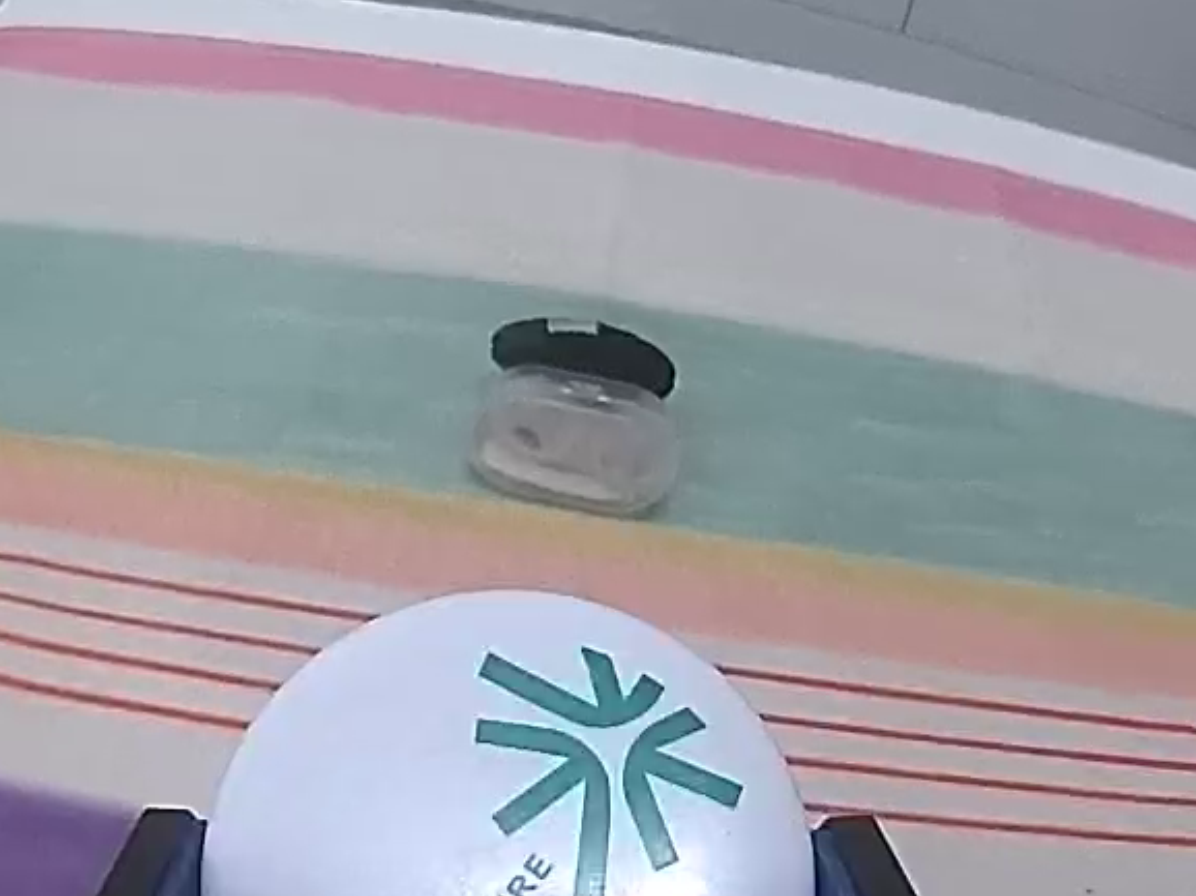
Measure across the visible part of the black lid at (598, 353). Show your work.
Physical size ≈ 5.1 cm
Edge pixels: (495, 333), (675, 369)
Size in pixels = √((675 − 495)² + (369 − 333)²) = 184 px
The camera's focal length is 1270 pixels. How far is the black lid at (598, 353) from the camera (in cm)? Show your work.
Distance = focal length × physical size ÷ size in pixels = 1270 × 5.1 ÷ 184 = 35.2 cm
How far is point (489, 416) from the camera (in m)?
0.35
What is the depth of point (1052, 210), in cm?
46.3
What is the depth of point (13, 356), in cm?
37.2
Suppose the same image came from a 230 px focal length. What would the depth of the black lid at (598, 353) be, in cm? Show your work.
Distance = focal length × physical size ÷ size in pixels = 230 × 5.1 ÷ 184 = 6.4 cm
